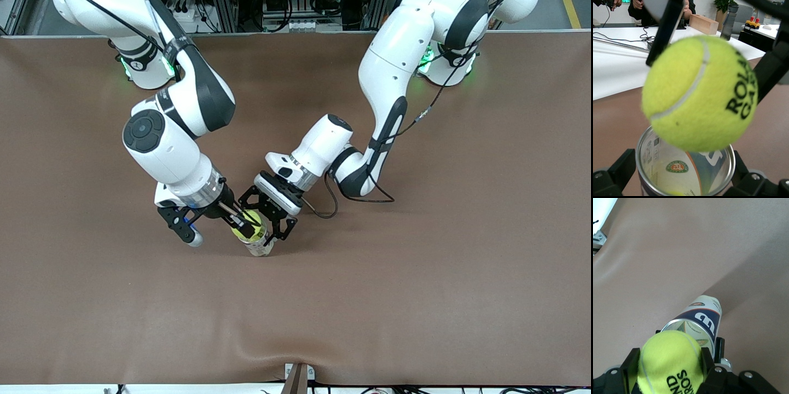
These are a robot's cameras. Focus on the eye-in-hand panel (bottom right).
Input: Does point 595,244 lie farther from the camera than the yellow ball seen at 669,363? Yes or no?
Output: Yes.
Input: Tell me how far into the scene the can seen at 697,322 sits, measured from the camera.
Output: Approx. 0.193 m.
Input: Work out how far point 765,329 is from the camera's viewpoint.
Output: Approx. 0.381 m.
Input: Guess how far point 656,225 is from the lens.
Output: Approx. 0.394 m.
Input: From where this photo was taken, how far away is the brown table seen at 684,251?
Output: Approx. 0.391 m.
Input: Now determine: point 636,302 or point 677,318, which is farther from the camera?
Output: Point 636,302.
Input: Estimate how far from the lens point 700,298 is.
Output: Approx. 0.337 m.
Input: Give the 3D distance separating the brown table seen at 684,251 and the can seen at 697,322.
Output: Approx. 0.245 m.
